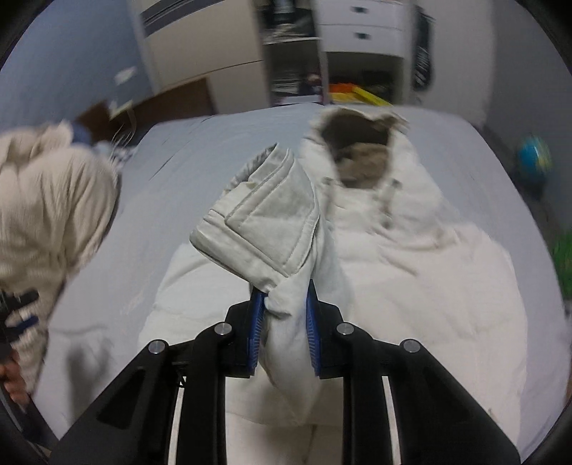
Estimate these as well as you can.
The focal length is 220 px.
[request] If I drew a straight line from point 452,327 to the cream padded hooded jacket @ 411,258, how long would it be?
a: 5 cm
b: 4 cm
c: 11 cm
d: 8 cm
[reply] c
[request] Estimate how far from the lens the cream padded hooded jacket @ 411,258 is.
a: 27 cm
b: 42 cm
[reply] a
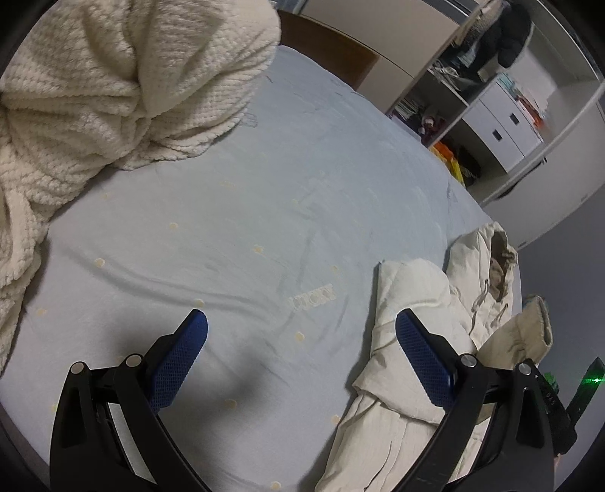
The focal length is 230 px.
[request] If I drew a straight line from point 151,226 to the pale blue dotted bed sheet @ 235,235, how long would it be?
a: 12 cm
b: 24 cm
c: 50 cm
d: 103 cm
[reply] a
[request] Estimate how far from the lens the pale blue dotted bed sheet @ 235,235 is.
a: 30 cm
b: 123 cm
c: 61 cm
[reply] a
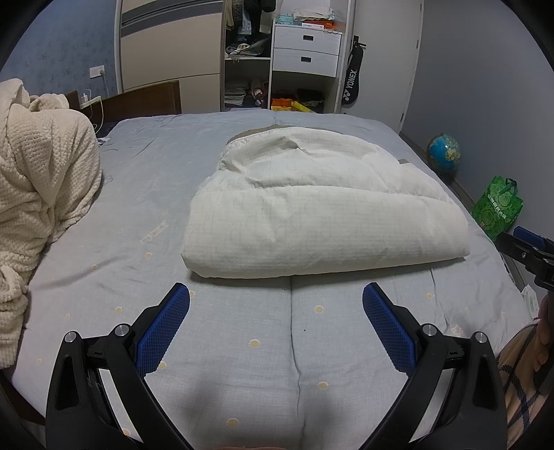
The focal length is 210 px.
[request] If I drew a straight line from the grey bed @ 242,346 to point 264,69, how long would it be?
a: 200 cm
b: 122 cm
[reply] a
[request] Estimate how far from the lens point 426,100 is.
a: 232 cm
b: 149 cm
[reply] b
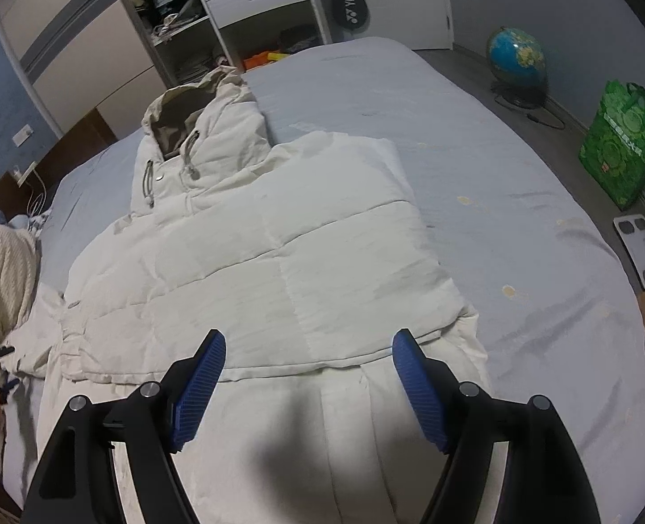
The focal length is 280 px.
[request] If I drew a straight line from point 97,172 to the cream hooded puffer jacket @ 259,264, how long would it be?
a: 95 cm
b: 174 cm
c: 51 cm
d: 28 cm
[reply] a
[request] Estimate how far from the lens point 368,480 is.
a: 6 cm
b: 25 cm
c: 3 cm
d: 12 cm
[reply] d
